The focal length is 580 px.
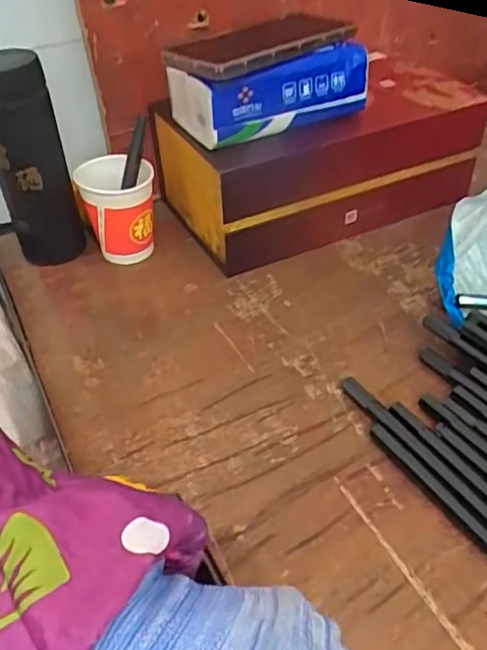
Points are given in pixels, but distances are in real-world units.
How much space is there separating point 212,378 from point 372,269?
8.08 inches

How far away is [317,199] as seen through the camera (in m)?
0.55

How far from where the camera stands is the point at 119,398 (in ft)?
1.43

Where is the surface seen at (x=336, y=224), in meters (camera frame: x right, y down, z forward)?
(0.094, -0.101, 0.583)

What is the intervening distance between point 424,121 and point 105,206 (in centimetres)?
30.8

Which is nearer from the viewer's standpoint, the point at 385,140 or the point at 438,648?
the point at 438,648

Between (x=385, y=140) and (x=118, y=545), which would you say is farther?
(x=385, y=140)

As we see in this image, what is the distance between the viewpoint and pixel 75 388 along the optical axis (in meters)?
0.45

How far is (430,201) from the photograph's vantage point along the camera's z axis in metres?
0.63

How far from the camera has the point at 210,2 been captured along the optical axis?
667 mm

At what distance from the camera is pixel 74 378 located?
462 mm

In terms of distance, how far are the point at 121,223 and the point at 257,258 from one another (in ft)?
0.45

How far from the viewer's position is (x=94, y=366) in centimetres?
46.9

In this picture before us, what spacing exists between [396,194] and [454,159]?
7.3cm

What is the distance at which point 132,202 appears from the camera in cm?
53.0

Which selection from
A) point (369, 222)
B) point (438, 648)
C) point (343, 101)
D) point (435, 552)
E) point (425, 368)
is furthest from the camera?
point (369, 222)

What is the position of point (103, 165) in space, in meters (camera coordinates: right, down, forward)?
(-0.140, -0.160, 0.580)

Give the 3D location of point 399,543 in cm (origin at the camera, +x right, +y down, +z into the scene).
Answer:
(9.5, 13.2, 34.8)

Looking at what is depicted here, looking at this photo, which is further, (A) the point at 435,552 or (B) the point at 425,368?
(B) the point at 425,368

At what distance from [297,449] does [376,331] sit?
144 mm

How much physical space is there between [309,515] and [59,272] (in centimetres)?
34.8

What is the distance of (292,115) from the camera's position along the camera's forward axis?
1.666ft

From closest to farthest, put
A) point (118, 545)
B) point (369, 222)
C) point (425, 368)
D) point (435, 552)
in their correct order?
point (118, 545)
point (435, 552)
point (425, 368)
point (369, 222)
